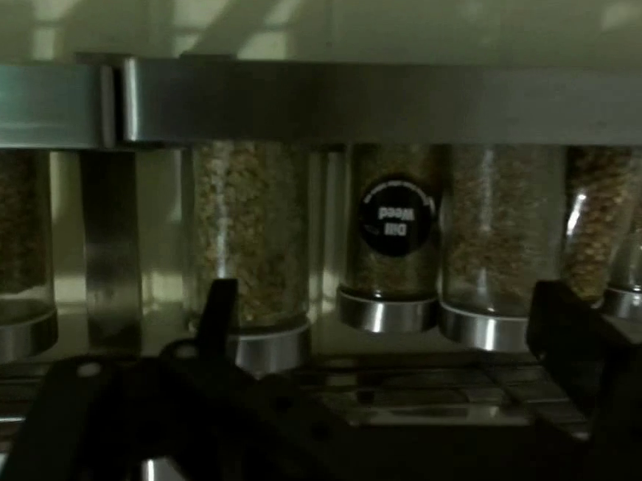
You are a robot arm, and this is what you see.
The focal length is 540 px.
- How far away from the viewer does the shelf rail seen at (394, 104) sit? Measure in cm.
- about 16.8 centimetres
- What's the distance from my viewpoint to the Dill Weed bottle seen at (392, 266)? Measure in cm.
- about 21.3 centimetres
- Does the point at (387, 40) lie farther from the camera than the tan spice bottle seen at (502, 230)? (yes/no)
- yes
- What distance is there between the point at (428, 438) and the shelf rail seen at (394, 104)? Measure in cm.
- about 10.6 centimetres
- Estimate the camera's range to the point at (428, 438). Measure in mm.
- about 94 millimetres
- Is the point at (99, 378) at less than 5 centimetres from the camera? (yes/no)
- no
